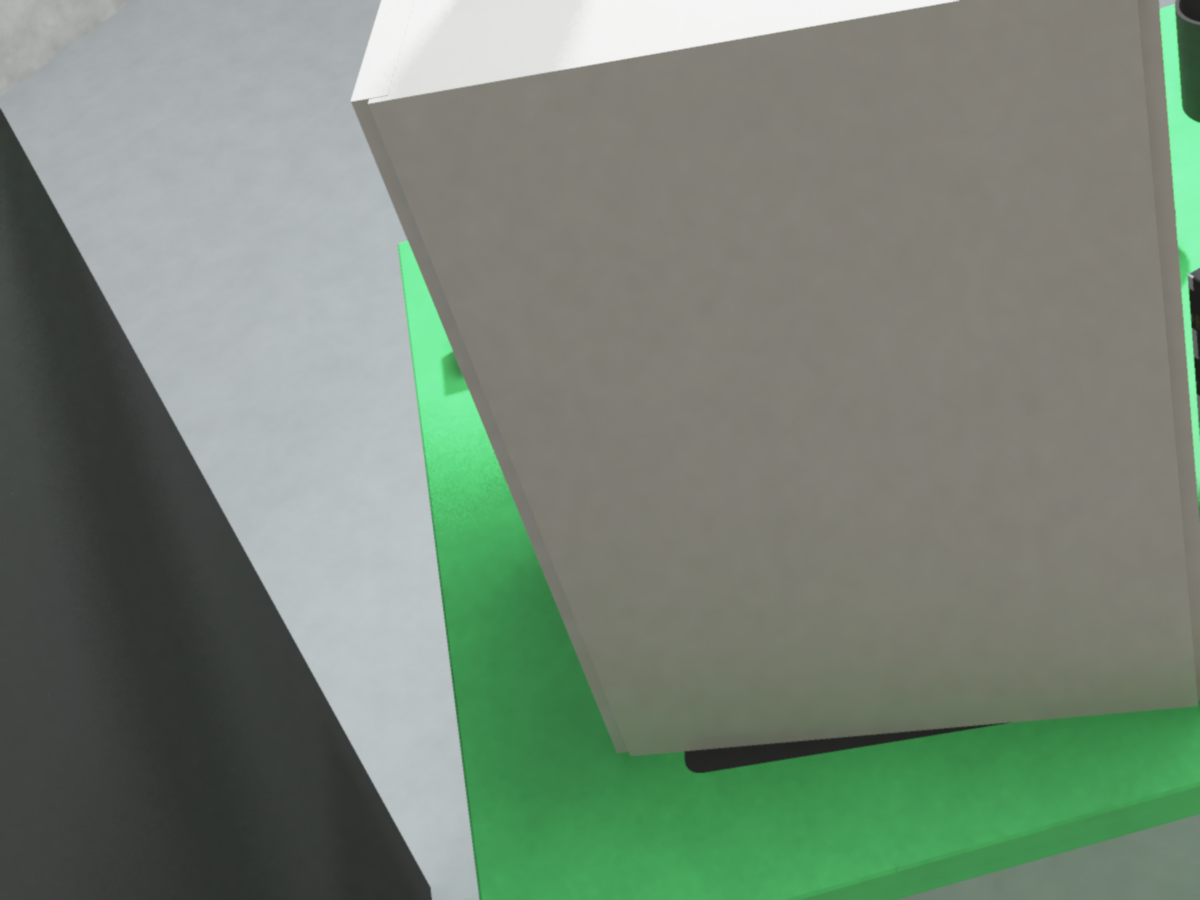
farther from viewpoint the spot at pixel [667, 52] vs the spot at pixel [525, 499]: spot at pixel [525, 499]
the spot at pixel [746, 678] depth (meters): 1.172
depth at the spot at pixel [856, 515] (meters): 1.068
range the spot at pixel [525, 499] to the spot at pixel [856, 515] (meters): 0.180
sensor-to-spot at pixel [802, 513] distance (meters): 1.070
